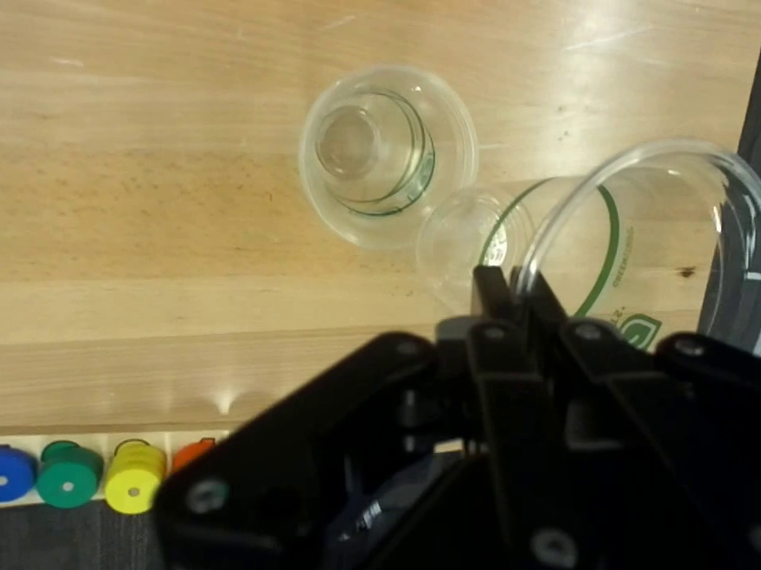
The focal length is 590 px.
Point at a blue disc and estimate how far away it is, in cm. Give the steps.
Position in the image: (1, 475)
Opposite edges: (1, 446), (1, 501)
Span in the image = 501 - 446 = 55 px
Actual span ~ 3.8 cm
Distance from the camera = focal length * actual span / span in the image = 590 * 3.8 / 55 = 40.8 cm
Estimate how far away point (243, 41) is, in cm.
36.9
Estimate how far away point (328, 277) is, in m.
0.434
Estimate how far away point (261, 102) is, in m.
0.383
